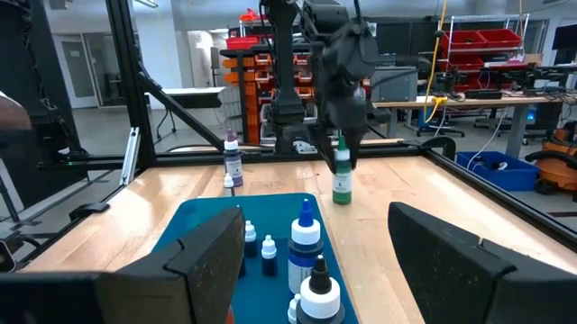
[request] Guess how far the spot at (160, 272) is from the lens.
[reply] About 5.7 centimetres from the camera.
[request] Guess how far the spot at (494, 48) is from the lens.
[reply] About 341.2 centimetres from the camera.
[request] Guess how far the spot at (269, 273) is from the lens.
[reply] About 36.0 centimetres from the camera.
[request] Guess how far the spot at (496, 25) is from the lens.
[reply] About 402.1 centimetres from the camera.
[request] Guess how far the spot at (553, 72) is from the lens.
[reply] About 298.5 centimetres from the camera.
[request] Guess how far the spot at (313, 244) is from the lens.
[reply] About 27.5 centimetres from the camera.
